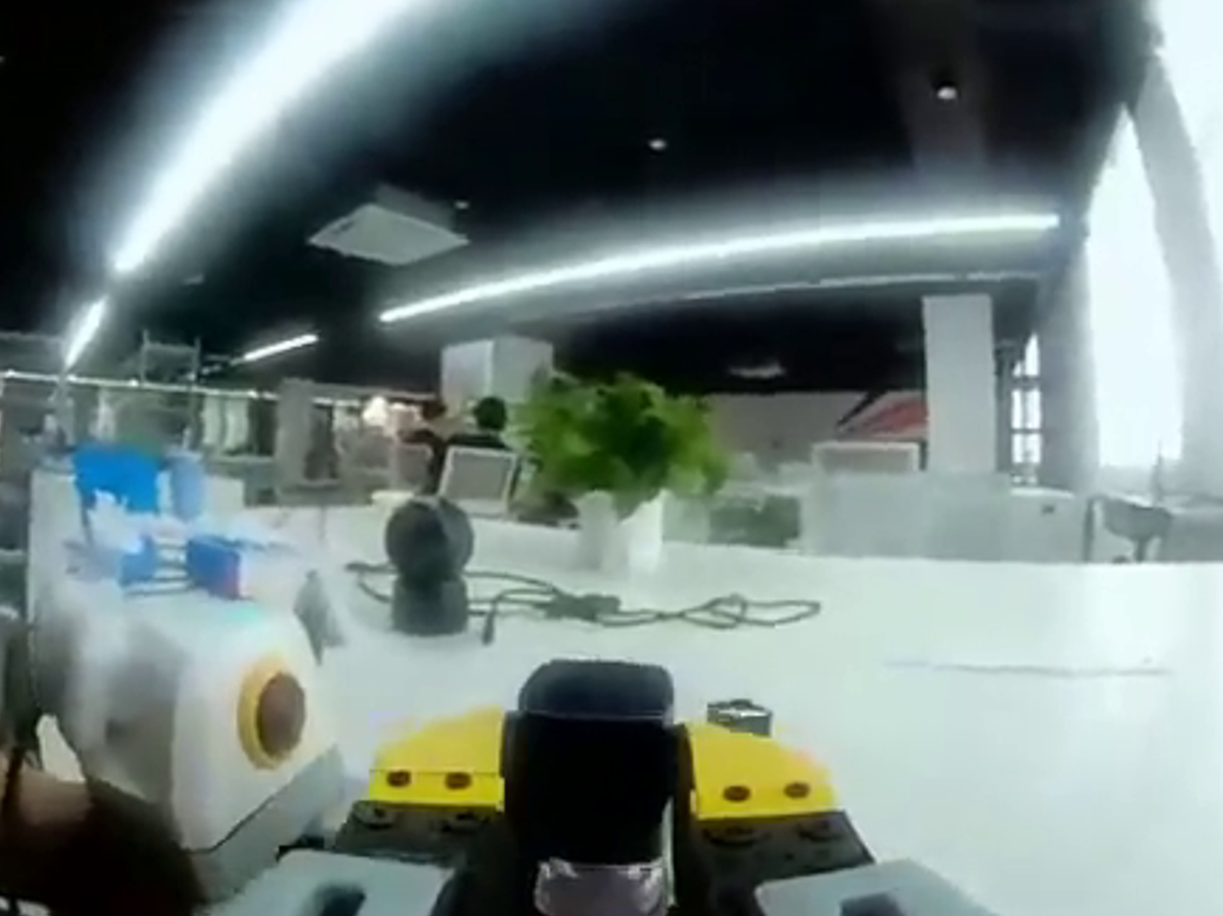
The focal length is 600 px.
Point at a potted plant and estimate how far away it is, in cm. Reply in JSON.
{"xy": [624, 443], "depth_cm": 87.7}
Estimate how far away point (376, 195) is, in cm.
327.3
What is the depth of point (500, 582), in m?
0.813
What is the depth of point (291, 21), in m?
1.727
